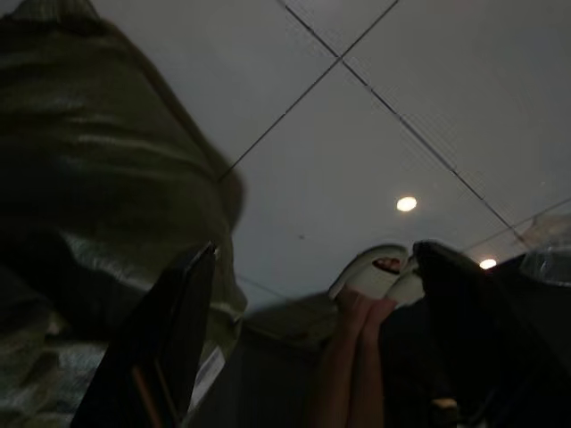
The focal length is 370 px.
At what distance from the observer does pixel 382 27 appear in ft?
1.572

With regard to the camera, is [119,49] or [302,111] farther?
[302,111]

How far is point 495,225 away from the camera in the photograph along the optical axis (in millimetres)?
791

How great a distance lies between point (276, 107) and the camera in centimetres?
54.5

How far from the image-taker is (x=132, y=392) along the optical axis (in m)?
0.067

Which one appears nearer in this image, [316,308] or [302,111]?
[302,111]

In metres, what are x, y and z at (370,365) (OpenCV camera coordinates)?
(0.195, 0.360, 0.836)

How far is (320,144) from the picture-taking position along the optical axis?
60.6 cm

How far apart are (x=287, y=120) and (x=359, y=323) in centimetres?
53.3

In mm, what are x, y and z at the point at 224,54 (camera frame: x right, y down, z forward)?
(-83, -208, 480)

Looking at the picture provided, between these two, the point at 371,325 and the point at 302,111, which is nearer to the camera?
the point at 302,111

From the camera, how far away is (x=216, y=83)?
1.638 ft

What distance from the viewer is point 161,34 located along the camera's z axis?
445 millimetres

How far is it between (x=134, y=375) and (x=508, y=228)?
0.896m

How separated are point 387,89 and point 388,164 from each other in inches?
5.77

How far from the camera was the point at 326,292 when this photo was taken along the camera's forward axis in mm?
903

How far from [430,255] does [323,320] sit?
2.990 ft

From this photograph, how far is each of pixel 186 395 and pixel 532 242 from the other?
94.6 cm

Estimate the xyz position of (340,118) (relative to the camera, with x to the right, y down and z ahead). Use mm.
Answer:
(85, -147, 573)

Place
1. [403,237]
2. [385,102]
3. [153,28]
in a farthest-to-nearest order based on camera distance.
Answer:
[403,237], [385,102], [153,28]

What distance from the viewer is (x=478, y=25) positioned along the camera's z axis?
19.09 inches

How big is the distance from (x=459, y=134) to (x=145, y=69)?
1.641 ft

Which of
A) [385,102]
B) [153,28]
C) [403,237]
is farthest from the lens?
[403,237]
